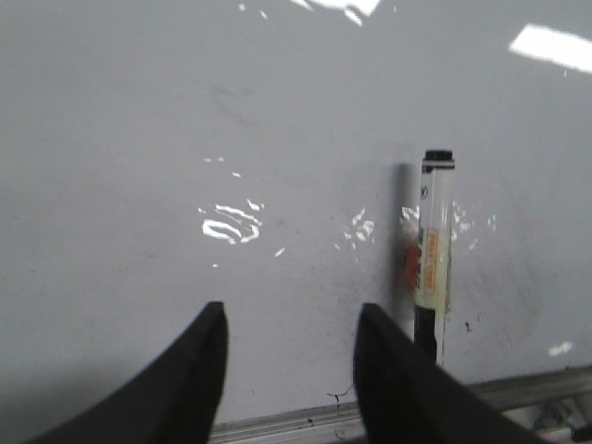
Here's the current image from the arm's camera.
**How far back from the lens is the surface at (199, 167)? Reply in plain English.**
The distance from the camera to the surface at (199, 167) is 19.7 cm.

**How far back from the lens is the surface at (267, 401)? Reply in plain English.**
The distance from the camera to the surface at (267, 401) is 22.9 cm.

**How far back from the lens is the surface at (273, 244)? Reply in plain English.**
The distance from the camera to the surface at (273, 244) is 21.8 cm.

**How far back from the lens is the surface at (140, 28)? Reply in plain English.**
The distance from the camera to the surface at (140, 28) is 17.9 cm.

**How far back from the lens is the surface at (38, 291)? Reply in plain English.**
The distance from the camera to the surface at (38, 291) is 17.9 cm.

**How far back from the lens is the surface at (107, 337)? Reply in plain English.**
The distance from the camera to the surface at (107, 337) is 19.2 cm.

